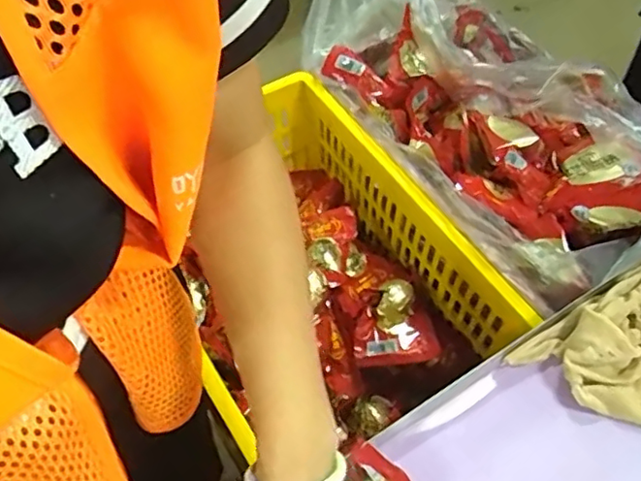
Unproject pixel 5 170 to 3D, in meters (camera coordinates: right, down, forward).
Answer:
(-0.107, -0.025, 0.216)

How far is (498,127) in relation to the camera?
70.6 cm

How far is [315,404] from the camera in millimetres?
377

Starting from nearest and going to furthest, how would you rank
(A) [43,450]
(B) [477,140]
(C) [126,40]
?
(C) [126,40], (A) [43,450], (B) [477,140]

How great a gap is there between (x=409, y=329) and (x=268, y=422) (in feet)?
1.187

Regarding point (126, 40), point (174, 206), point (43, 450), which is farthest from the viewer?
point (43, 450)

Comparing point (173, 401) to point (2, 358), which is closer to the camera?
point (2, 358)

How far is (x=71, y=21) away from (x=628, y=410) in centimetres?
51.6

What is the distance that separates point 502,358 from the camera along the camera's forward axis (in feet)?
1.728

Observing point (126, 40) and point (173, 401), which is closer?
point (126, 40)

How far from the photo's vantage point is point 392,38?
804 millimetres

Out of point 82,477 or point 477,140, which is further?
point 477,140

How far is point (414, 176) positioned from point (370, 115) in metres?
0.103

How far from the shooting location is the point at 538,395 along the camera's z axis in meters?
0.534

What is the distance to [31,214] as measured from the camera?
0.226 meters

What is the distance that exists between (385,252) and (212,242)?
45.6 centimetres

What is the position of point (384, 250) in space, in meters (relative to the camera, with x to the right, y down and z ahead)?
(0.089, 0.013, 0.804)

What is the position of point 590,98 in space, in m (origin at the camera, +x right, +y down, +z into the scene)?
(0.339, -0.178, 0.714)

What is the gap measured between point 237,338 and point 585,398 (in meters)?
0.317

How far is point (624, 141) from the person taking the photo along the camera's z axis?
2.155 ft

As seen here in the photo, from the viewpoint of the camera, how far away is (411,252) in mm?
733

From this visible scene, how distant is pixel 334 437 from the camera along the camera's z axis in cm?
37.8

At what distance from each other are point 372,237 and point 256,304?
0.459m
